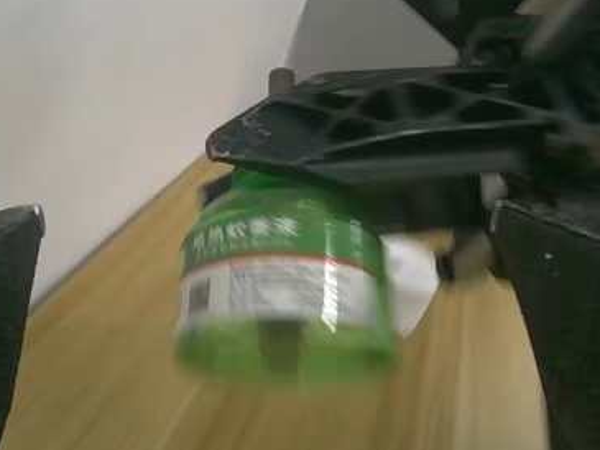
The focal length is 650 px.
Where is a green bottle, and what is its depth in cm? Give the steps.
Location: (286, 299)
Endpoints: (182, 270), (387, 286)
Apparent span = sqrt((387 - 182)**2 + (286 - 270)**2) = 206 px
True span ~ 3.8 cm
Depth = focal length * true span / apparent span = 650 * 3.8 / 206 = 12.0 cm
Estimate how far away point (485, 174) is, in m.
0.129
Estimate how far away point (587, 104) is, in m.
0.136
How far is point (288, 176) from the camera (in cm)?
12.7
